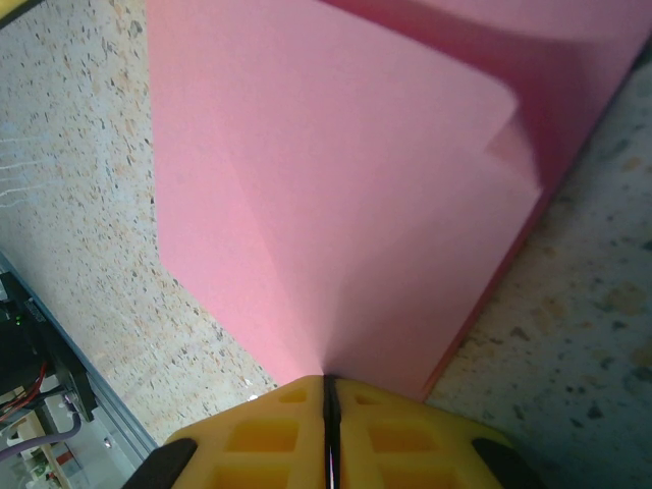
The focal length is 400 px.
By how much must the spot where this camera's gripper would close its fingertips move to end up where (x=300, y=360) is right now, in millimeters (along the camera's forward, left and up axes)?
(5, 8, 7)

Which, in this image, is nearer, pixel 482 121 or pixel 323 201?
pixel 482 121

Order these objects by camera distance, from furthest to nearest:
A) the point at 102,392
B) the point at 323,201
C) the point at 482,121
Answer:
the point at 102,392 → the point at 323,201 → the point at 482,121

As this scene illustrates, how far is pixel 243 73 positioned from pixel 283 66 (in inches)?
0.44

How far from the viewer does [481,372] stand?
6.4 cm

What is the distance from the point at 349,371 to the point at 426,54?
0.062 metres

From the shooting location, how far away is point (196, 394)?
16.1 cm

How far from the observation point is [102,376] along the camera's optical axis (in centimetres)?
28.6

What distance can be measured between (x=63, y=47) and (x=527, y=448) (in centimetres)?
16.7

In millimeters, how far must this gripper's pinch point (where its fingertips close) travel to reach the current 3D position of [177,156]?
72

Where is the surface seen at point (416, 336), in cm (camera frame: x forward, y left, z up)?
(7.0, -1.6, -1.5)

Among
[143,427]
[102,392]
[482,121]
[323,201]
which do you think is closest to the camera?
[482,121]

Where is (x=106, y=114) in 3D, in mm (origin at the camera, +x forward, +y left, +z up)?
(125, 70, 42)

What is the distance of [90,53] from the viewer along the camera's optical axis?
118 mm

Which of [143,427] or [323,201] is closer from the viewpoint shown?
[323,201]

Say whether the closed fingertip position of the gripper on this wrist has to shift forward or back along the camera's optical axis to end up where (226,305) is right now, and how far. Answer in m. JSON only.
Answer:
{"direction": "forward", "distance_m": 0.021}

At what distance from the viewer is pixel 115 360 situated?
0.236 meters

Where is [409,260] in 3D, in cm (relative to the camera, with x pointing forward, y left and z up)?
(6.5, -1.3, -0.2)

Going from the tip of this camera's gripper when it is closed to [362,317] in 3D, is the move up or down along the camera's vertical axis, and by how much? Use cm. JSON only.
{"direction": "up", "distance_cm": 2.1}

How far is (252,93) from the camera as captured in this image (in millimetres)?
76

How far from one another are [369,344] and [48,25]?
0.483 feet

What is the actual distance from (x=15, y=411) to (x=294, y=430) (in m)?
0.424

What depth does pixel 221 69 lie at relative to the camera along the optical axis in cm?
8.0

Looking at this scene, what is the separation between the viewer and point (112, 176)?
14.0 centimetres

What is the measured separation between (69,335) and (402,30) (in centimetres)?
35.5

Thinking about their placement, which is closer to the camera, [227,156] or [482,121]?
[482,121]

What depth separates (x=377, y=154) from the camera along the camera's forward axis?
62mm
